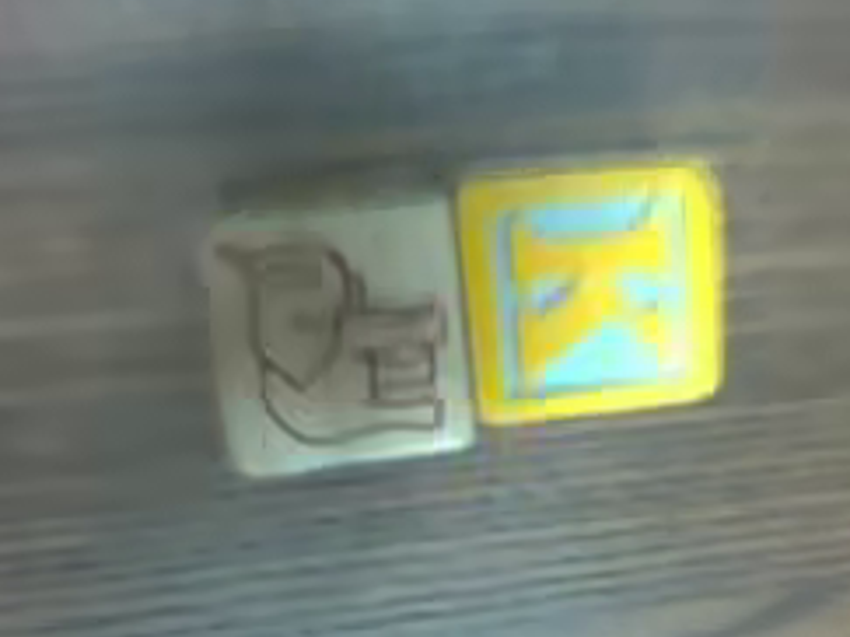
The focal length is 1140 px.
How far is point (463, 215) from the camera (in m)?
0.133
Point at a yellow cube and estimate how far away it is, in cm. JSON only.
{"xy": [589, 239], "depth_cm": 13.5}
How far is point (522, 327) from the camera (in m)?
0.137
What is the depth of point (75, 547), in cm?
16.6
